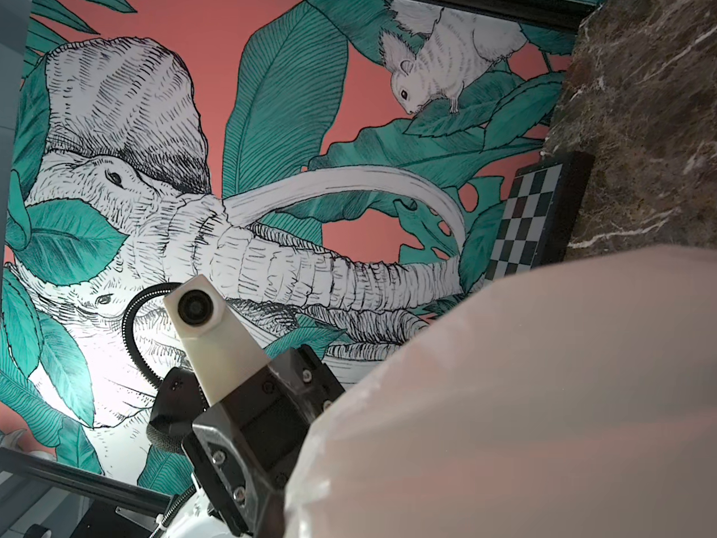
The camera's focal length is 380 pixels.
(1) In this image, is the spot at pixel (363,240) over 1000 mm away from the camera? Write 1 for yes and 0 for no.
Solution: 0
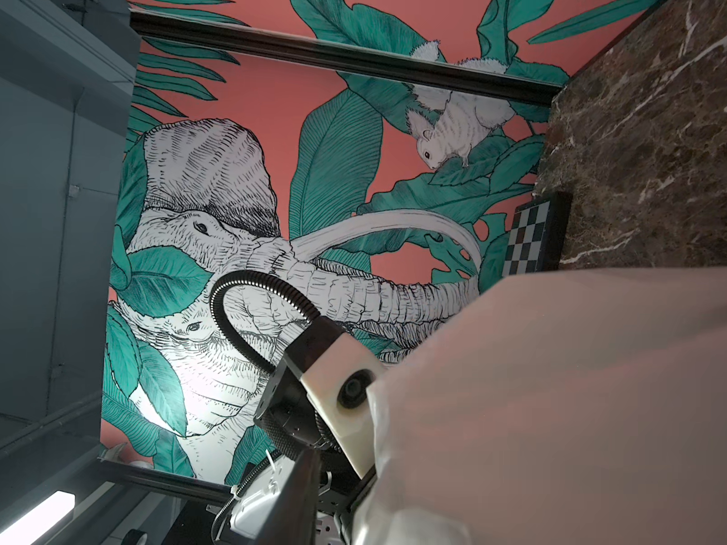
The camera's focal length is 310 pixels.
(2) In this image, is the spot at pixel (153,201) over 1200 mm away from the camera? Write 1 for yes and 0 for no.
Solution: 0
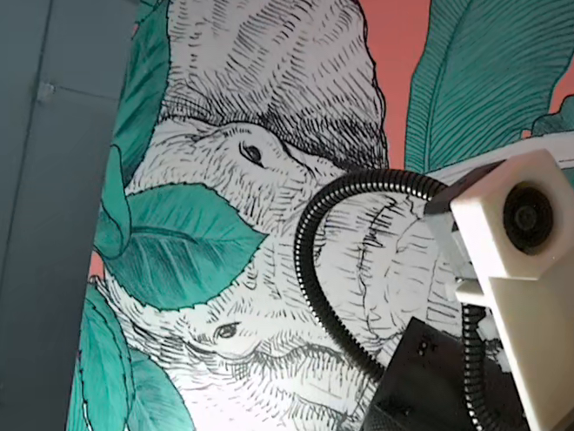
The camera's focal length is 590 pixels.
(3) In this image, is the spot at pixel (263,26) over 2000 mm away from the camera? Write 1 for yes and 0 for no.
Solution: 0
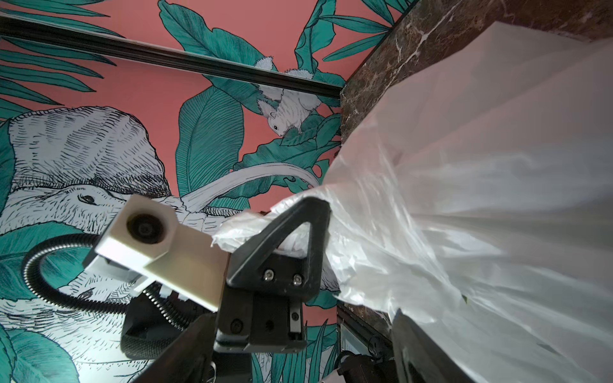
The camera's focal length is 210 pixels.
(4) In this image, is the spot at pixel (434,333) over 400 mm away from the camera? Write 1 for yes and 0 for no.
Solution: 0
